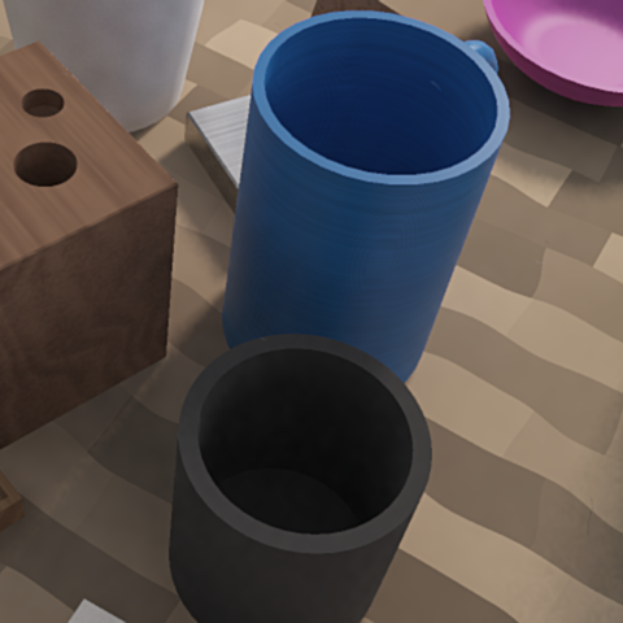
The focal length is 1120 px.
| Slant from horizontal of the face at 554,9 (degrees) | 24 |
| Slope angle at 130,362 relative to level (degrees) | 90 |
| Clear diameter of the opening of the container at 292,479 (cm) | 5.1 |
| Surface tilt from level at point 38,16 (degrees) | 82 |
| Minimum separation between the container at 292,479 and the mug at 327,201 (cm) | 2.2 |
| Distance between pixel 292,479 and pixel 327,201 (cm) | 8.8 |
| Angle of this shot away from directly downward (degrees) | 39 |
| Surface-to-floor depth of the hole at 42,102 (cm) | 0.6 |
